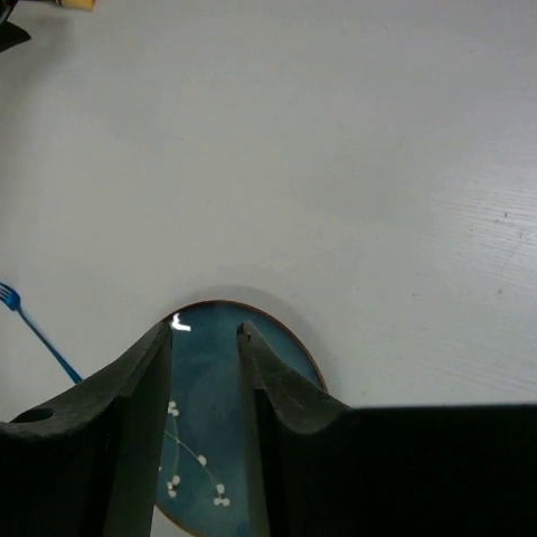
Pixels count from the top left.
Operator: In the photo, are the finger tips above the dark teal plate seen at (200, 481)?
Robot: Yes.
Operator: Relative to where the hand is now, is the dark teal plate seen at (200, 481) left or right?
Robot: Left.
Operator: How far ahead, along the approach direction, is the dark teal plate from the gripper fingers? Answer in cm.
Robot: Close to 3.3 cm.
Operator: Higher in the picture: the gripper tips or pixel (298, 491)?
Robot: The gripper tips are higher in the picture.
